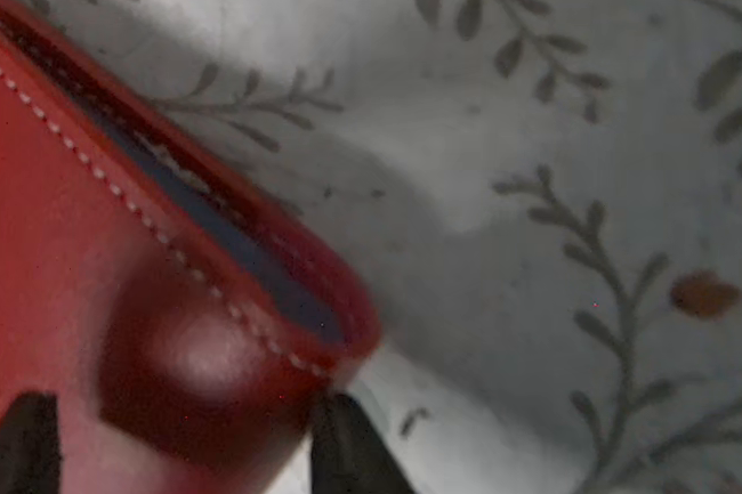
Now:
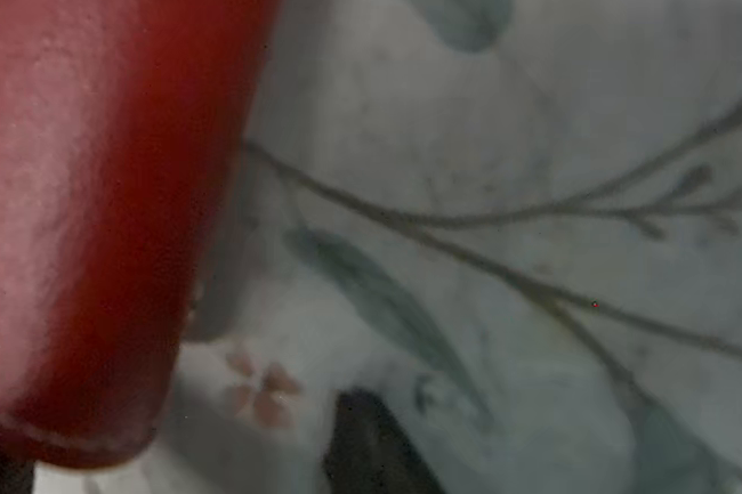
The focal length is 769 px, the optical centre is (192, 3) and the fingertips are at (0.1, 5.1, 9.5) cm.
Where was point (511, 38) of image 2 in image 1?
[393, 460]
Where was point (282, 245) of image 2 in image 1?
out of view
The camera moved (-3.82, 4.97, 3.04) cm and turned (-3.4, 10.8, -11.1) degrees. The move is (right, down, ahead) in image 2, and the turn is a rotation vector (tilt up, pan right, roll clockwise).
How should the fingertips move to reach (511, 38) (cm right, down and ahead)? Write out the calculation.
In image 1: (393, 460)
Lens distortion: small, but non-square pixels can throw off triangulation
Depth by eye ≈ 8.3 cm
Right of the camera = (x - centre x) · depth / focal length = (511 - 192) · 8.3 / 769 = 3.4 cm
Down from the camera = (y - centre y) · depth / focal length = (38 - 3) · 8.3 / 769 = 0.4 cm
Offset = (right, down, depth) - fingertips = (3.4, 0.4, 8.3) - (0.1, 5.1, 9.5) = (3.3, -4.7, -1.2) cm
Would the fingertips close on that exact spot? no
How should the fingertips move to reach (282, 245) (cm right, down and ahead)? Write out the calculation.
In image 1: out of view, so can't triangulate
Depth by eye ≈ 9.4 cm
Right of the camera ≈ 1.1 cm
Down from the camera ≈ 2.8 cm
Offset = (right, down, depth) - fingertips = (1.1, 2.8, 9.4) - (0.1, 5.1, 9.5) = (1.0, -2.3, -0.1) cm
Would the fingertips close on that exact spot? no
